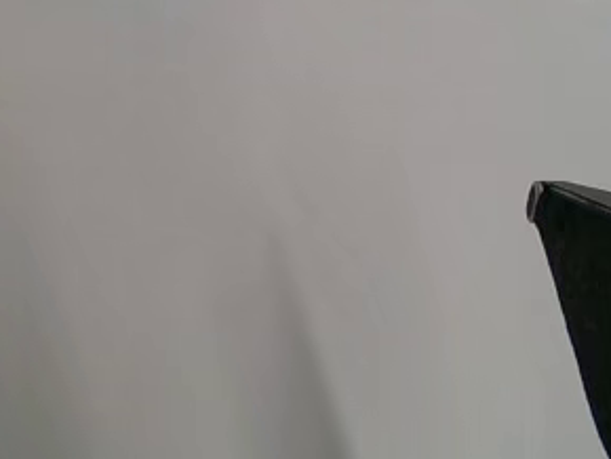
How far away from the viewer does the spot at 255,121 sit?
About 19.5 centimeters
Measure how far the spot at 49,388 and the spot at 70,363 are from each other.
About 0.6 centimeters
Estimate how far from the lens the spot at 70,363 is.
About 16.0 centimeters
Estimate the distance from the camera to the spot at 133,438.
About 15.7 centimeters
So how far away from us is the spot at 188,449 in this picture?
About 15.9 centimeters
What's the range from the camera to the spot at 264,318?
About 17.4 centimeters
